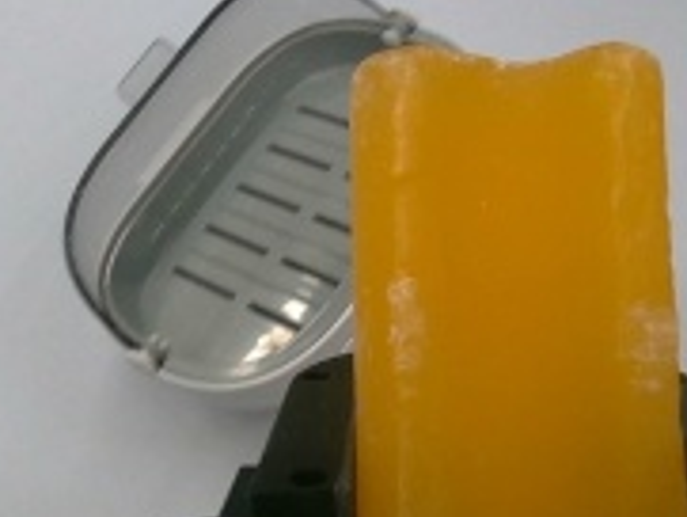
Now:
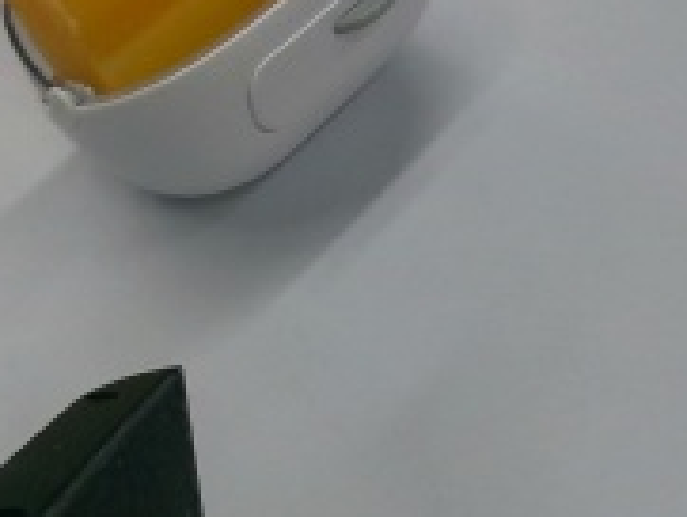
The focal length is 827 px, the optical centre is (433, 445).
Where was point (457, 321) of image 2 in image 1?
hidden
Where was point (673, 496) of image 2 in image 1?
out of view
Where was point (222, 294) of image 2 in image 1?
hidden
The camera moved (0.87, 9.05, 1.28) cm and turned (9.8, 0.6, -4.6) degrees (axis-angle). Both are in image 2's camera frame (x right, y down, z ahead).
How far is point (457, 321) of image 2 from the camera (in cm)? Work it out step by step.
Same point in image 1: hidden, so can't triangulate
Depth ≈ 23.7 cm
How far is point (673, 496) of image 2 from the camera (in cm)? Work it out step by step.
Same point in image 1: out of view, so can't triangulate
Depth ≈ 21.7 cm
